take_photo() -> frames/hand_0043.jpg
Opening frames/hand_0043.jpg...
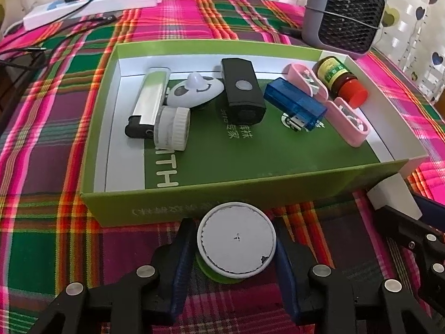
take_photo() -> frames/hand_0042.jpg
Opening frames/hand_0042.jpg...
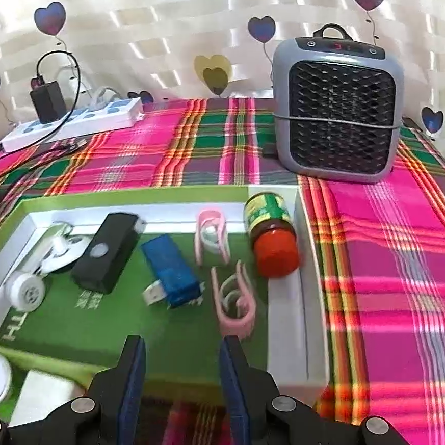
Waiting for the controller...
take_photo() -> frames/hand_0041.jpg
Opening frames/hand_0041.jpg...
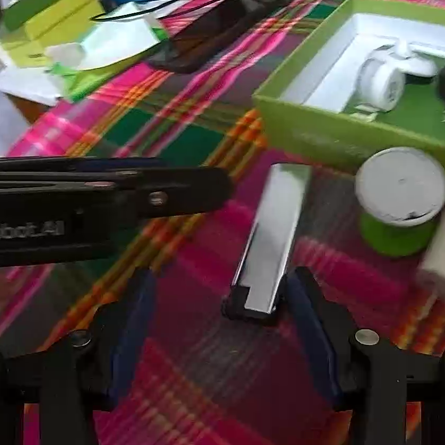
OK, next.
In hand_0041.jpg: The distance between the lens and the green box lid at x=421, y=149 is 0.11 m.
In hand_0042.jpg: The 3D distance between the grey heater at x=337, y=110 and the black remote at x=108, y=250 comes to 0.21 m.
